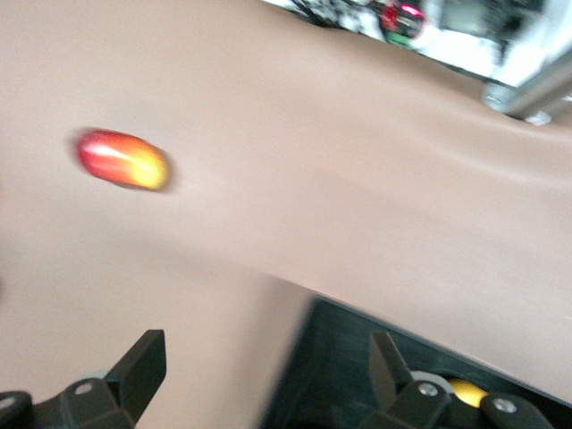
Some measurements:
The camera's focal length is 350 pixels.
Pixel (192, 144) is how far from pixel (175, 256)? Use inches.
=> About 6.0 in.
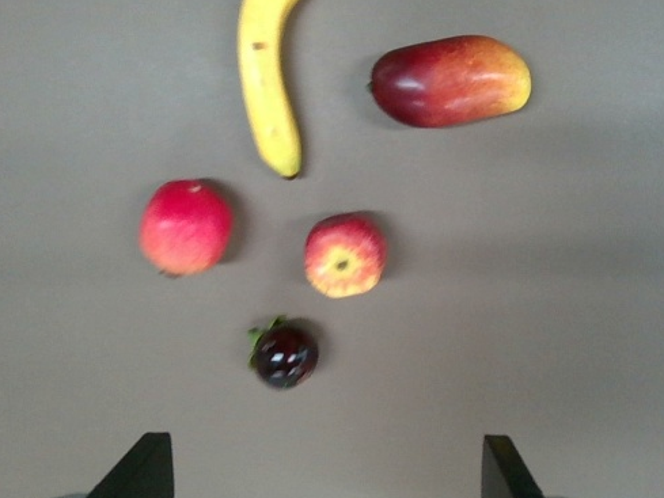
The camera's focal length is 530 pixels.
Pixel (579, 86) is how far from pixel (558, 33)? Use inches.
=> About 1.8 in.
